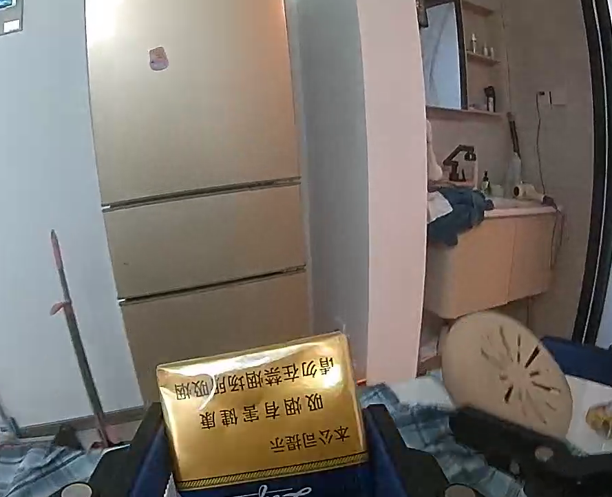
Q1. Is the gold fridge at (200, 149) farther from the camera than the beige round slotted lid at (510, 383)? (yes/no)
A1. Yes

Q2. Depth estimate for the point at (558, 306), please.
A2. About 1.903 m

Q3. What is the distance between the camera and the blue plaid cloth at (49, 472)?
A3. About 0.347 m

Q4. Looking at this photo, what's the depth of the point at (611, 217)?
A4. About 1.627 m

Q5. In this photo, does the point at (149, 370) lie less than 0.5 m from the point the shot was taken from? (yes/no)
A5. No

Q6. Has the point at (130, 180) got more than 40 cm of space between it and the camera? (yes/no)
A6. Yes

